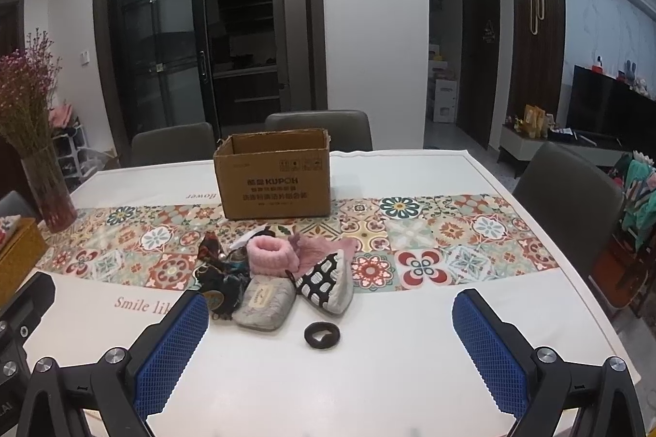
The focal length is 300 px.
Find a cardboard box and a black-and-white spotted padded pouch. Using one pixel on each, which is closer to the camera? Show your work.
Cardboard box: pixel (267, 174), depth: about 57.5 cm
Black-and-white spotted padded pouch: pixel (326, 285), depth: about 41.5 cm
Compare the depths: 41.5 < 57.5
Closer: black-and-white spotted padded pouch
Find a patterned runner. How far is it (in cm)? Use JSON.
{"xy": [447, 239], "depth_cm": 55.2}
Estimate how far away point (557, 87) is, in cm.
216.6
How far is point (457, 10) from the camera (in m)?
3.002
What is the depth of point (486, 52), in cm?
263.4
